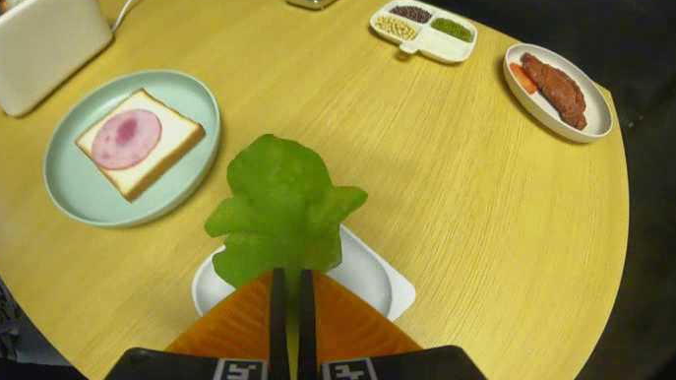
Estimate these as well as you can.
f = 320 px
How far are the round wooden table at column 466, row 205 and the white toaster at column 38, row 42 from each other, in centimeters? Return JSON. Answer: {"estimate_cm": 55.9}
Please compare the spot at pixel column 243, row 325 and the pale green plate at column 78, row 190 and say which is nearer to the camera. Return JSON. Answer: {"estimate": "spot at pixel column 243, row 325"}
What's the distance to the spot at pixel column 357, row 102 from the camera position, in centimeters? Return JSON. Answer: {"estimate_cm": 34.6}
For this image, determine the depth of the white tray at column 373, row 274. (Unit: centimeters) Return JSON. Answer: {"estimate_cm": 22.9}
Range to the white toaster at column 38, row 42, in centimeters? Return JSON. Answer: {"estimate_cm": 23.6}
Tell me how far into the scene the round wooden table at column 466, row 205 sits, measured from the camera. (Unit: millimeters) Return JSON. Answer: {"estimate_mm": 289}
